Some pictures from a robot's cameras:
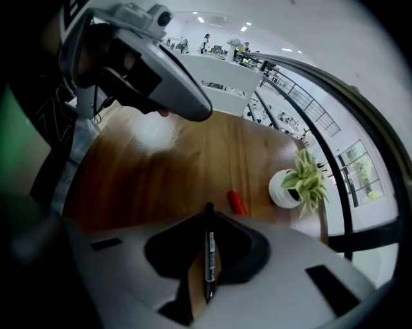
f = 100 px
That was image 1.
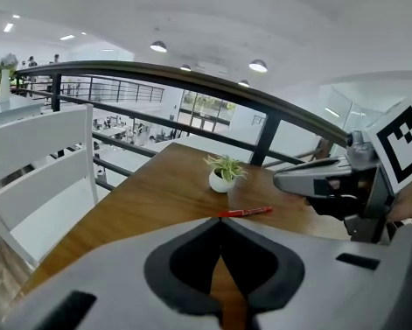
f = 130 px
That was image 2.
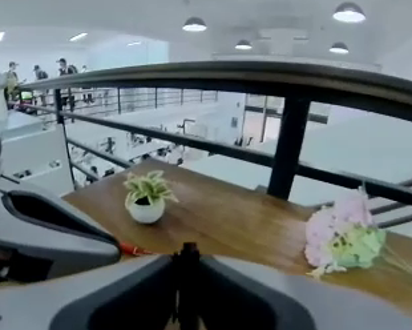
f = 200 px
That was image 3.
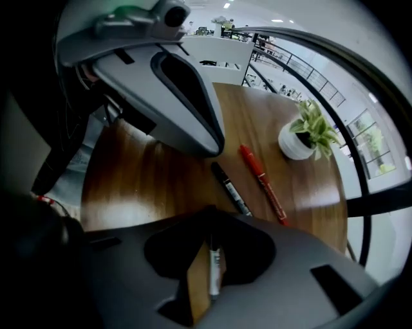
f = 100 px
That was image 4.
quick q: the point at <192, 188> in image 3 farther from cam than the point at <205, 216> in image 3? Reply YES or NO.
YES

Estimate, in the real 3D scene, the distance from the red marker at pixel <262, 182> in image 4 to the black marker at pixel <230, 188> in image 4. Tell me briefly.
That's roughly 4.4 cm.

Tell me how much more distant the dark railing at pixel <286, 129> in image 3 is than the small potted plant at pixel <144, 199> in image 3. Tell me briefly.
I'd say 13.3 cm.

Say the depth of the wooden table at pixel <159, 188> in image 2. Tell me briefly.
Depth: 26.9 cm.

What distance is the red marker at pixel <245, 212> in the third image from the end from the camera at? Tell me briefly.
About 25.6 cm.

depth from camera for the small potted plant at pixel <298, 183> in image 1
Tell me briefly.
Maybe 8.9 cm.

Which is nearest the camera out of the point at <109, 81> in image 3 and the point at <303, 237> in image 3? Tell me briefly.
The closer one is the point at <303, 237> in image 3.

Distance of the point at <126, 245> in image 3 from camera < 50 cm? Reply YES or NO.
YES

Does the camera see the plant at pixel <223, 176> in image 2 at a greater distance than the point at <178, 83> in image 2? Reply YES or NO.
NO

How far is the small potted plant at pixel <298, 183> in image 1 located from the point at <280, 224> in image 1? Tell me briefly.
Roughly 8.9 cm.

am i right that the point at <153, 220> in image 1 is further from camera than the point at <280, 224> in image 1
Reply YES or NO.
NO

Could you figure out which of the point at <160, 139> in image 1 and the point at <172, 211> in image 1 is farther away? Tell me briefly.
The point at <160, 139> in image 1, by depth.

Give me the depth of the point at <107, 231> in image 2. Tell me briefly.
Depth: 16.0 cm.

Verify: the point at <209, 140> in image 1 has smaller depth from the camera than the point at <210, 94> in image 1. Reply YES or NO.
YES

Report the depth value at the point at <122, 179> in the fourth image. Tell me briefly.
Estimated at 11.4 cm.

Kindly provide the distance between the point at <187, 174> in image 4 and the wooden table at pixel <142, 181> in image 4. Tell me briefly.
Just about 6.4 cm.

